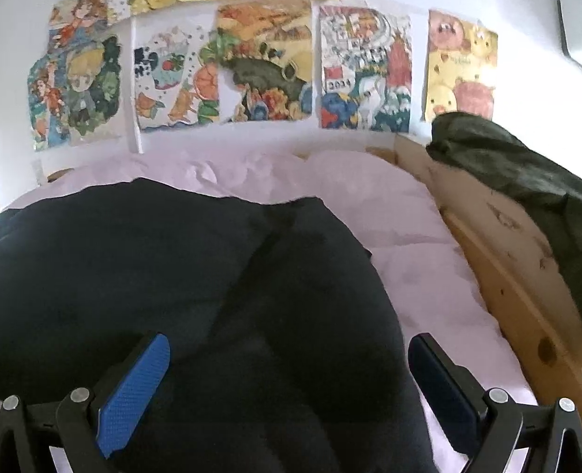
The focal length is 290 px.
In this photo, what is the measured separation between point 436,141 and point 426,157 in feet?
0.175

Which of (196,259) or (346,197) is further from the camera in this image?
(346,197)

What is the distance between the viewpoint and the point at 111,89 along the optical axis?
2.250 ft

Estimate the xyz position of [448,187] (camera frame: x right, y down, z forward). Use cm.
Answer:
(27.9, -9.0, 45.1)

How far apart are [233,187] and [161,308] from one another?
49.5cm

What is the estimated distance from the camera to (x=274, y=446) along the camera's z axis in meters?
0.083

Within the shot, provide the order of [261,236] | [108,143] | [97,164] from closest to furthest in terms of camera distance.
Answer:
[261,236] < [97,164] < [108,143]

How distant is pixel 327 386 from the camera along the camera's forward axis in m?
0.106

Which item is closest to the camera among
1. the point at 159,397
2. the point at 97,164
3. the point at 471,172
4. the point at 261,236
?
the point at 159,397

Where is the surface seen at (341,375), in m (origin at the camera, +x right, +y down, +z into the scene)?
(0.021, 0.058, 0.109)

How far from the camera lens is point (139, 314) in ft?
0.398

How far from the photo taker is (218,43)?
2.116 ft

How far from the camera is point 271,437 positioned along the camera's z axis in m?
0.086

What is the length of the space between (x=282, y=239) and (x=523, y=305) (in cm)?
26.9

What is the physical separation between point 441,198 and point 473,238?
0.140 meters

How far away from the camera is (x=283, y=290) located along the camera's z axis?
6.06 inches

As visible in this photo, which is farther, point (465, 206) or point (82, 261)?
point (465, 206)

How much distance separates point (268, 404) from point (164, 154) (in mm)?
772

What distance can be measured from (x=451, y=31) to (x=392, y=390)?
94.2cm

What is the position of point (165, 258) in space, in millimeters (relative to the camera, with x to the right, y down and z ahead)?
(-75, 13, 161)

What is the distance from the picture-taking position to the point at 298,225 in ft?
0.690

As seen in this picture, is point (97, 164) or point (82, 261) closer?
point (82, 261)

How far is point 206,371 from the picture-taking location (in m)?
0.109
